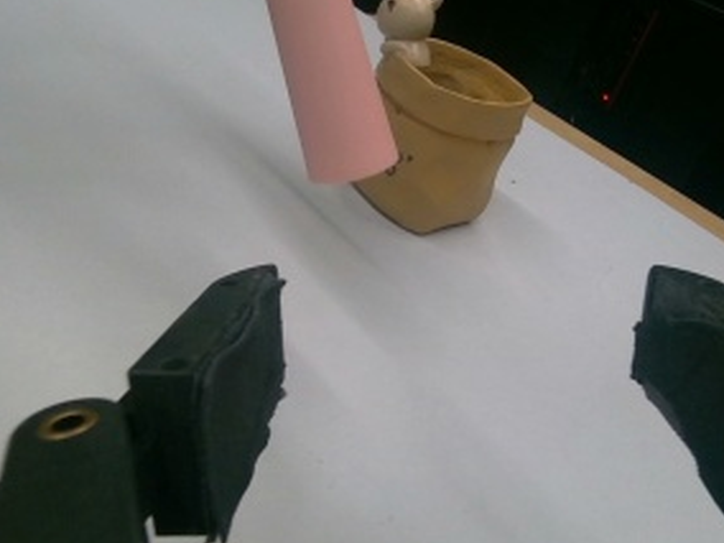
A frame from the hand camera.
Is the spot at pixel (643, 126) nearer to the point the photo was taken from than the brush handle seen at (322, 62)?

no

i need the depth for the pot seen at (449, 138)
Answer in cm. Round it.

25 cm

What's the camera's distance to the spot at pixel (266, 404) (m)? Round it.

0.09 m

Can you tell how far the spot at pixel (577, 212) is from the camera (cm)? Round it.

35 cm

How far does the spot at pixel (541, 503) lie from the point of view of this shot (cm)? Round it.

18 cm

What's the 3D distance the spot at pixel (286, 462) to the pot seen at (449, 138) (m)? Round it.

0.16 m

